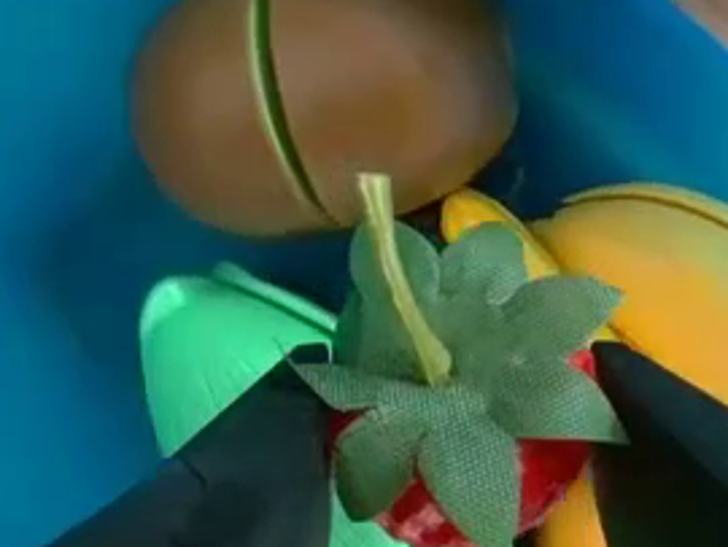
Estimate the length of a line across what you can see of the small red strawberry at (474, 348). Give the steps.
Real span ≈ 3.7 cm
Edge pixels: (398, 537), (519, 240)
Span in the image = √((519 − 398)² + (537 − 240)²) = 321 px
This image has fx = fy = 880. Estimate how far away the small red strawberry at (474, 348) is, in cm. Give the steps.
Depth = focal length × real span / span in the image = 880 × 3.7 / 321 = 10.1 cm
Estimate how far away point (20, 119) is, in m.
0.136
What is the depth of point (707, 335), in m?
0.143
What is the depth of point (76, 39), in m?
0.132
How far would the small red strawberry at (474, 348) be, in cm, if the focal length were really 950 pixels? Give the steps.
Depth = focal length × real span / span in the image = 950 × 3.7 / 321 = 11.0 cm
